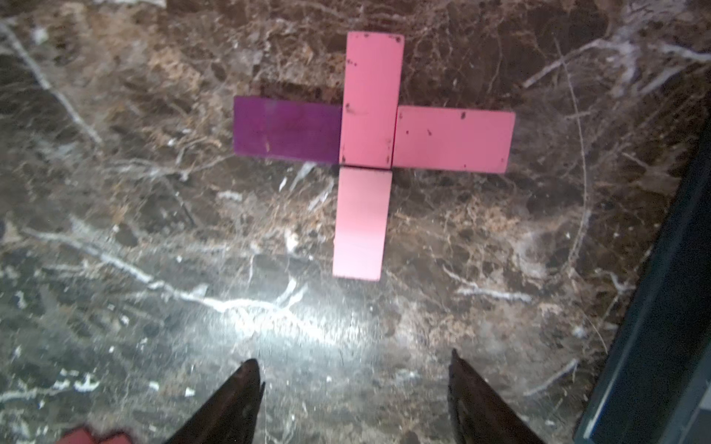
**Question:** Is the light pink block @ column 373, row 50's width under 1.2 cm?
**Answer:** No.

**Question:** How far back from the lens is the purple block @ column 280, row 128, in cm? Just the number.
**Answer:** 13.8

**Question:** Please estimate the real-world length of the side pink block @ column 450, row 139, taking its longest visible dimension. (in cm) Just the number.
**Answer:** 6.0

**Question:** I'd like the real length of the purple block @ column 280, row 128, please. (in cm) Just the number.
**Answer:** 5.9

**Question:** camera to the light pink block @ column 373, row 50 distance pls
(in cm) Just the number.
**Answer:** 12.6

